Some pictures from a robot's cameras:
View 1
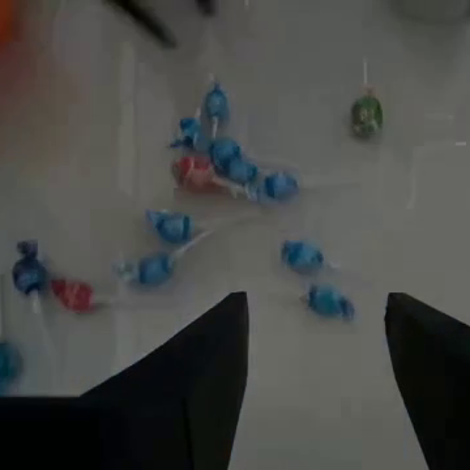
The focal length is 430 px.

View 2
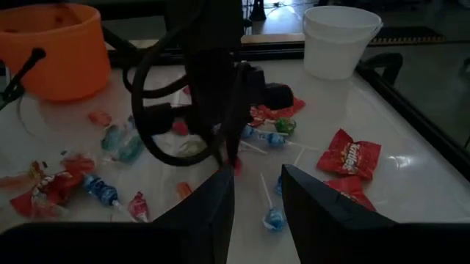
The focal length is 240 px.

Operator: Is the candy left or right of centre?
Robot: left
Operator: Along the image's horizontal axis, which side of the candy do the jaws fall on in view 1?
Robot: left
